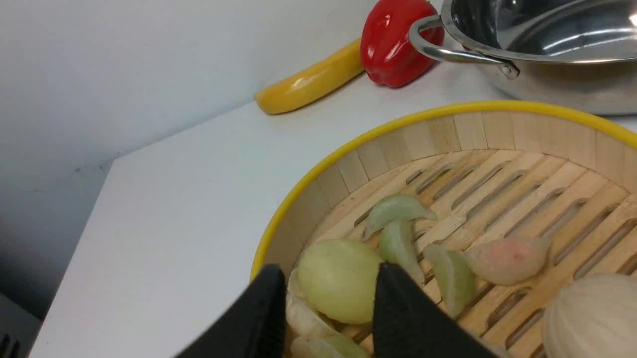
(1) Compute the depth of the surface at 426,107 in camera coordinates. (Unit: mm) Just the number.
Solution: 409
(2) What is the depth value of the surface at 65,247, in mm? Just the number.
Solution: 636
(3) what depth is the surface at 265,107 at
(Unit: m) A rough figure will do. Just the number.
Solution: 0.50
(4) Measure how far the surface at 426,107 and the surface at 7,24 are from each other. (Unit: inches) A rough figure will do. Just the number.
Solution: 17
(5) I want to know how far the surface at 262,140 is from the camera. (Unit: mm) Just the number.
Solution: 472
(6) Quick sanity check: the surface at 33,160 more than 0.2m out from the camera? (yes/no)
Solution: yes
